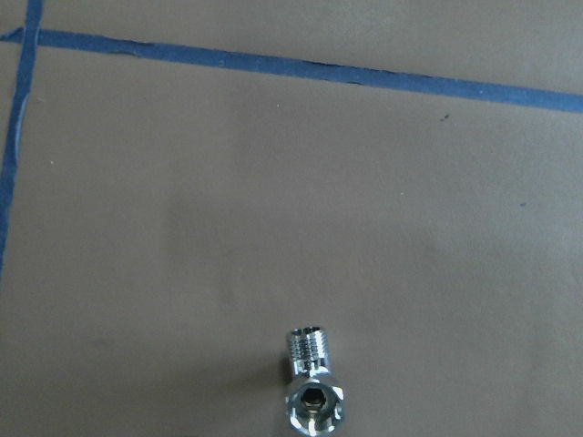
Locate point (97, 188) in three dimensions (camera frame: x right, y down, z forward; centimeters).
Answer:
(-11.1, -1.7, 24.1)

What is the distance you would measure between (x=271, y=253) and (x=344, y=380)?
82 mm

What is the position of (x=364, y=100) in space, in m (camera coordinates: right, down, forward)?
(0.040, -0.065, 0.236)

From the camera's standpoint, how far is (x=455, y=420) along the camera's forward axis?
0.233 m

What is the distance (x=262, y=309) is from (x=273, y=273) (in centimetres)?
2.1

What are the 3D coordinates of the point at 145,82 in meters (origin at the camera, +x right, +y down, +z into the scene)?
(-0.084, -0.077, 0.241)

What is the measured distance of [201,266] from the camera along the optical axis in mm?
238

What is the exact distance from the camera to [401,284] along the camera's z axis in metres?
0.235

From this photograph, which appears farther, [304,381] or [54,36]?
[54,36]

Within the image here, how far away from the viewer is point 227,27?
239 mm

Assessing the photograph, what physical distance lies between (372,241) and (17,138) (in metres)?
0.212

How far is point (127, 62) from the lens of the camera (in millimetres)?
241

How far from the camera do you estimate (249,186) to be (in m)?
0.238

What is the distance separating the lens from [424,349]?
0.767 ft

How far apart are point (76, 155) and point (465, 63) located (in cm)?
22.6

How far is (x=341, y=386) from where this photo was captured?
23.5 centimetres

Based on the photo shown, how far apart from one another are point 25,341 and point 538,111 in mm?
318

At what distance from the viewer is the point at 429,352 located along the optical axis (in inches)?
9.20

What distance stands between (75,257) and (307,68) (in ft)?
0.559

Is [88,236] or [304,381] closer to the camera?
[304,381]

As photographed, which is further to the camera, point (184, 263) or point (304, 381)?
point (184, 263)
